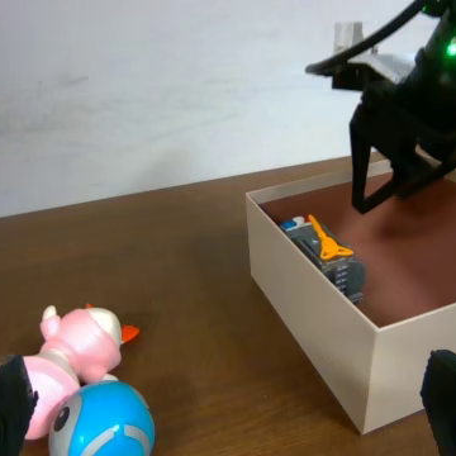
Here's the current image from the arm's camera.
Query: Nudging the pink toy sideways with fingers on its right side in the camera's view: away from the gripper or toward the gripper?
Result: away from the gripper
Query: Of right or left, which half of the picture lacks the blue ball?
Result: right
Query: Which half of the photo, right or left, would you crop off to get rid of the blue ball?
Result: left
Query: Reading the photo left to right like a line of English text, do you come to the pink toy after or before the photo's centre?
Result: before
